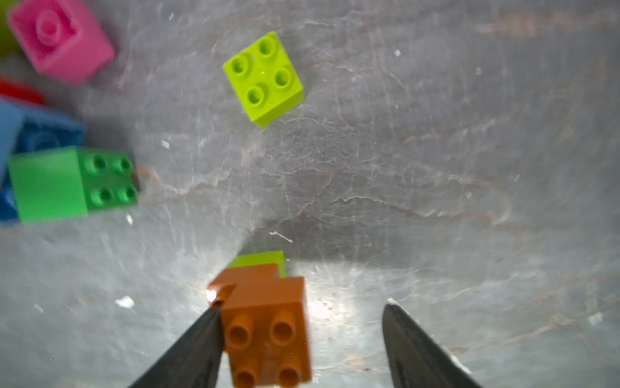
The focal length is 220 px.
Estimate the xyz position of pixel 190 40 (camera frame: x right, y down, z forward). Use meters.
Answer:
(-0.069, -0.087, 0.133)

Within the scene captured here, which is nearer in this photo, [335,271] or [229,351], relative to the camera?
[229,351]

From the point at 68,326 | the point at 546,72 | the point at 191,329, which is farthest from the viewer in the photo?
the point at 68,326

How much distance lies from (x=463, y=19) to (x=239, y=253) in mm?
185

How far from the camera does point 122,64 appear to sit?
5.35 inches

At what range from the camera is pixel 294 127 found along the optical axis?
133 mm

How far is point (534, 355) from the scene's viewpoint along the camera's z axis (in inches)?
5.29

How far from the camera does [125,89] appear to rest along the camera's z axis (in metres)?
0.137

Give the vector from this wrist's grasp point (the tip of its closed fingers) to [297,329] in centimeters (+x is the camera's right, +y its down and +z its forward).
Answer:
(-0.3, -0.4, -1.5)

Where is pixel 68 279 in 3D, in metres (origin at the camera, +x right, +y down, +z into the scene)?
(-0.162, 0.056, 0.149)

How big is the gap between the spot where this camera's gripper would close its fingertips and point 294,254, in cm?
4.6

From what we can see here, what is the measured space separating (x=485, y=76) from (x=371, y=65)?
6.5 centimetres

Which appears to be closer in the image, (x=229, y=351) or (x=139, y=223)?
(x=229, y=351)

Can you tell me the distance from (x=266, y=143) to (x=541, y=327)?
0.655ft

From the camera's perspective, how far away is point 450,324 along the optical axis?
0.136 meters

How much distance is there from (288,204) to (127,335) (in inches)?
5.57

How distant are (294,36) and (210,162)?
88 millimetres

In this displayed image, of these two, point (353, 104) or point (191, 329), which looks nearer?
point (191, 329)

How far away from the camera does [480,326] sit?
0.135 m

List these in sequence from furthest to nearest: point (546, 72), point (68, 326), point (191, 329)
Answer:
point (68, 326), point (546, 72), point (191, 329)

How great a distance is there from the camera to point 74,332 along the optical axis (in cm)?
15.2

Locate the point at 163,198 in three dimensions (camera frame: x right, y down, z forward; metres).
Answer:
(-0.091, 0.003, 0.141)

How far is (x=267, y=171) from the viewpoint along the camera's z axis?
136 millimetres

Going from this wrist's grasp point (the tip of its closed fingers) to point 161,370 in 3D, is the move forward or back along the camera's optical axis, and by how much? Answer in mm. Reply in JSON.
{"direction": "back", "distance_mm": 33}

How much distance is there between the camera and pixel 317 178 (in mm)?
134

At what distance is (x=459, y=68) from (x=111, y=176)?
210 millimetres

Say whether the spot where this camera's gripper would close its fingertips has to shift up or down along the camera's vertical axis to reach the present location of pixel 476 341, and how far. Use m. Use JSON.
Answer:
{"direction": "down", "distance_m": 0.036}
